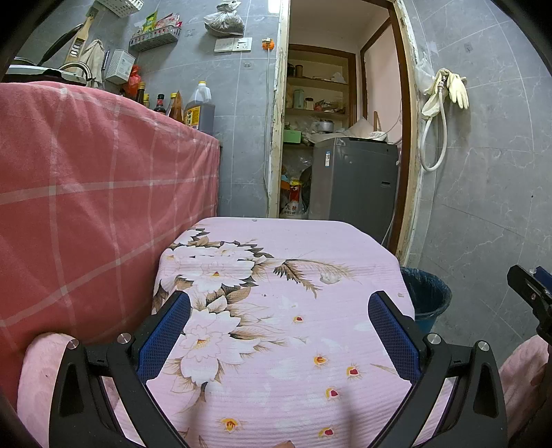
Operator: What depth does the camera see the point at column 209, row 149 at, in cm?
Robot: 62.5 centimeters
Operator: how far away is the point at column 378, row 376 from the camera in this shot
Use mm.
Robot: 138 millimeters
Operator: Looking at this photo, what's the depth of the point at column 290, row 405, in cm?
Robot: 11.9 centimeters
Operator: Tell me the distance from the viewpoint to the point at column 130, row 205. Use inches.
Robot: 10.2 inches
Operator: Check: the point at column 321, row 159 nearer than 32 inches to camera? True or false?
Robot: False
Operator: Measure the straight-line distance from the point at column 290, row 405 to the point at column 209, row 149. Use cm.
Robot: 68.4 centimeters
